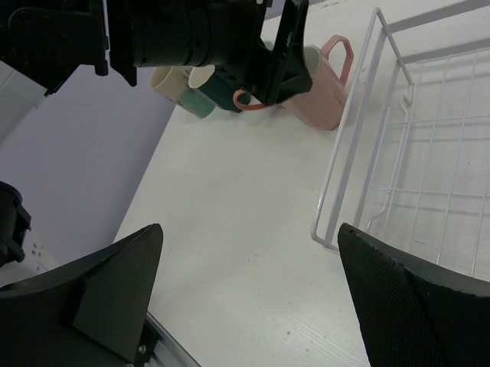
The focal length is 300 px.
Is the rack at (421, 191) farther than 60 centimeters from the gripper's fingertips by straight-line distance? Answer in JSON.

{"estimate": false}

Taking the rack at (421, 191) as the fixed target, in which direction, right or left, must the pink mug travel within the frame? Answer in JSON.

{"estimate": "right"}

Toward the pink mug in the image: is the rack at (421, 191) moved up or down? Answer in JSON.

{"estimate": "up"}

